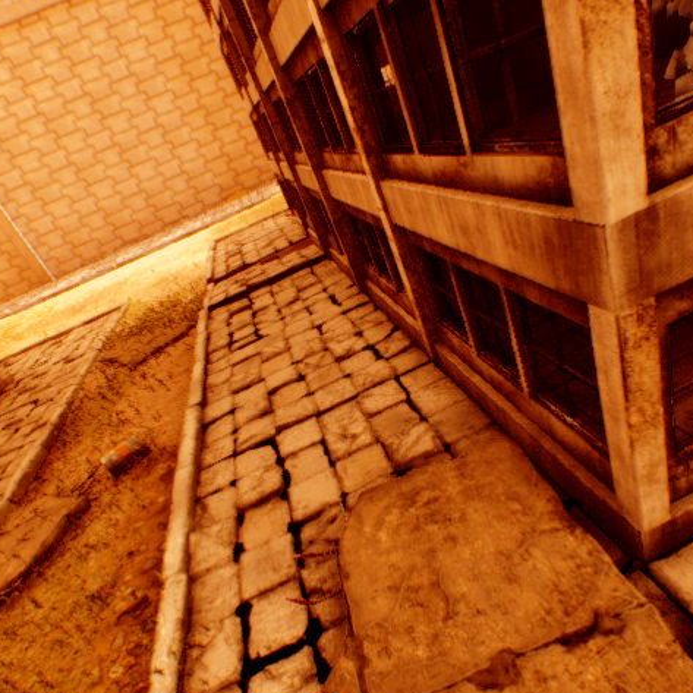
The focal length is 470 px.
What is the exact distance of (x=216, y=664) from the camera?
16.9 feet

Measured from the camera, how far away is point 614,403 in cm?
382

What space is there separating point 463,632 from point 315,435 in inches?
182

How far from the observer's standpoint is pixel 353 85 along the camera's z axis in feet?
22.6

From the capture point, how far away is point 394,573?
4.78 meters

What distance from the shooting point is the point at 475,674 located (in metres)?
3.74

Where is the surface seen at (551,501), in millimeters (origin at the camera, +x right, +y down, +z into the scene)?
(2181, 1656, 4892)

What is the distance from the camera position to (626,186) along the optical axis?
297cm

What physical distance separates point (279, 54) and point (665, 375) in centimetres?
1019

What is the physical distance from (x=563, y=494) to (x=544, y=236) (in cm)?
323

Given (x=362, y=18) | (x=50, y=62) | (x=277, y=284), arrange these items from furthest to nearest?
(x=50, y=62) > (x=277, y=284) > (x=362, y=18)

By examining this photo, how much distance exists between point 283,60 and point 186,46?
36.5 metres

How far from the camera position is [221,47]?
22807mm

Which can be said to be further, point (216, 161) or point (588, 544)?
point (216, 161)

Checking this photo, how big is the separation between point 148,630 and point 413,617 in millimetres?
3553

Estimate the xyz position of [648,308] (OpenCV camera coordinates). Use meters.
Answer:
(2.18, -0.27, 3.37)

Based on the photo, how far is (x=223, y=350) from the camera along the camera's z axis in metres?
13.8

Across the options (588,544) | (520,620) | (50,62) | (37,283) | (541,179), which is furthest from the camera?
(37,283)

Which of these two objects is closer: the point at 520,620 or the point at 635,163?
the point at 635,163

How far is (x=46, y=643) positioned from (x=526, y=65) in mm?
14527

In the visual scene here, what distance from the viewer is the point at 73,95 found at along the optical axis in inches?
1535

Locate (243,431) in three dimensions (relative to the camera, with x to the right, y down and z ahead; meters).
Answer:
(-2.05, 1.72, 9.38)

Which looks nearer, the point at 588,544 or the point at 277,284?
the point at 588,544
